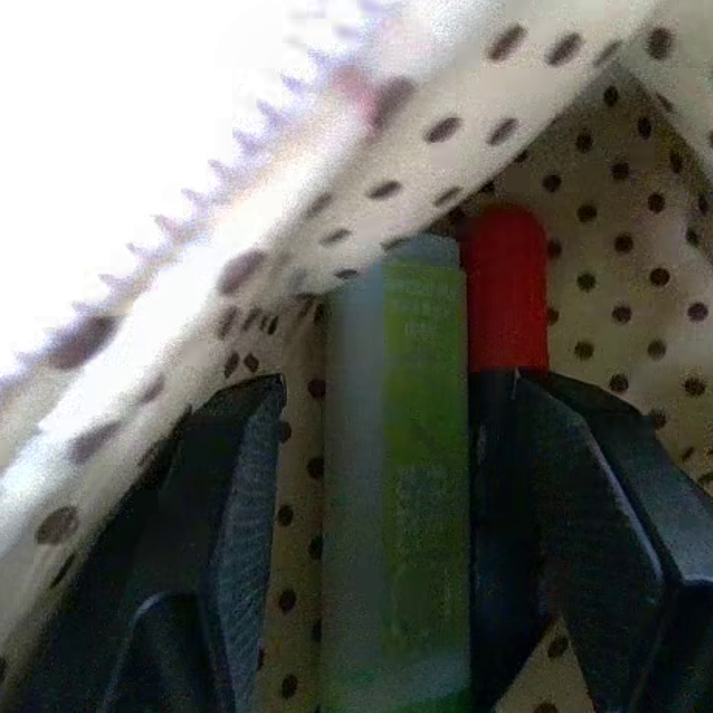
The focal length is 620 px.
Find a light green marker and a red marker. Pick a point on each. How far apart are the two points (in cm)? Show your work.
Light green marker: pixel (397, 464), depth ≈ 10.2 cm
Red marker: pixel (504, 301), depth ≈ 11.6 cm
Gap in the image plane ≈ 3.5 cm
Depth gap = 11.6 - 10.2 = 1.4 cm
Distance = √(gap in the image plane² + depth gap²) = √(3.5² + 1.4²) = 3.8 cm
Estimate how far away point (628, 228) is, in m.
0.12
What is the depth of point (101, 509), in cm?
6.7
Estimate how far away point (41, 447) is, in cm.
6.0
